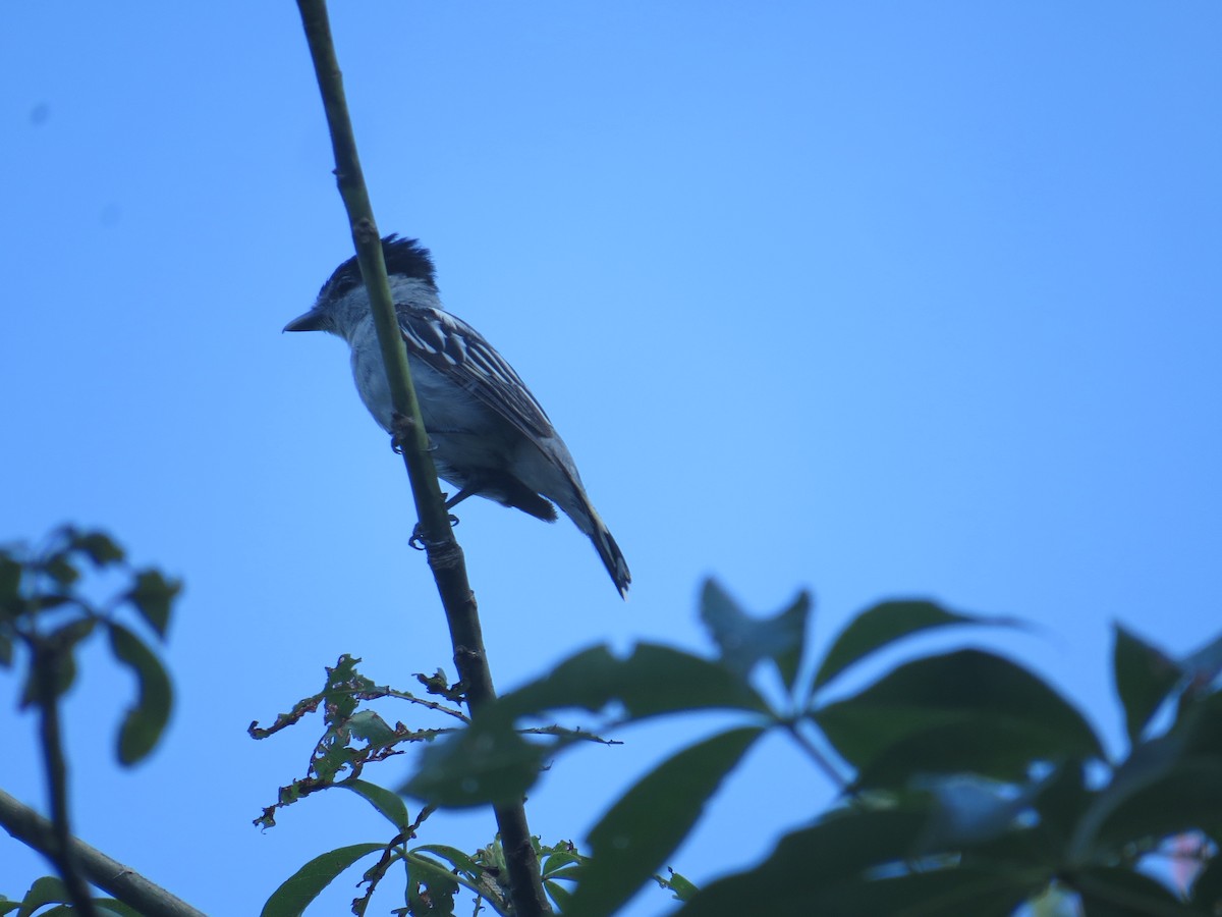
The range from the camera to the leaf seen at (x=955, y=713) is 58.4 centimeters.
The Euclidean distance from the leaf seen at (x=955, y=713) to the point at (x=150, y=716) measures 25.6 centimeters.
From where the picture was taken, the point at (x=499, y=745) is about 58.8 centimeters away.
